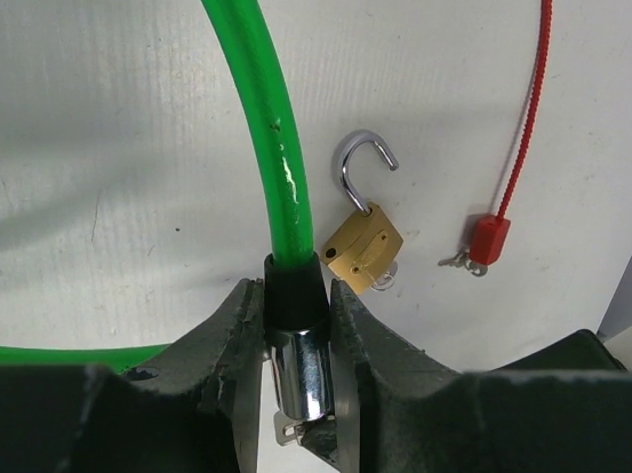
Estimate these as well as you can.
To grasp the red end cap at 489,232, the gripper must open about 0.9 inches.
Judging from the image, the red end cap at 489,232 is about 1.5 inches long.
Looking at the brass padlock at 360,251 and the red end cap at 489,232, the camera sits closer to the brass padlock.
